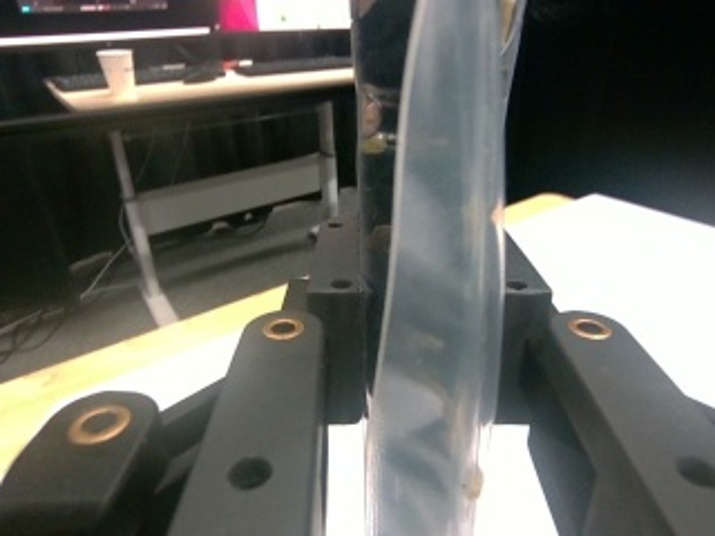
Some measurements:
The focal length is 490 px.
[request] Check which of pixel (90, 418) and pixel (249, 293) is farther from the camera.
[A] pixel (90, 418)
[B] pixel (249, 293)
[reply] B
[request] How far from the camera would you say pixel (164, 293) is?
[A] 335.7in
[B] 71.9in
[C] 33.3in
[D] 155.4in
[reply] B
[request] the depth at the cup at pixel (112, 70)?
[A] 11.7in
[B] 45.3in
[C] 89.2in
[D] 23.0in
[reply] B
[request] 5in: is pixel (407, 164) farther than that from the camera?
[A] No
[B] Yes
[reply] A
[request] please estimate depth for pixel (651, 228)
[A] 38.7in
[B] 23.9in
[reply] B
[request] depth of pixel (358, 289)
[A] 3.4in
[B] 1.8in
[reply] A
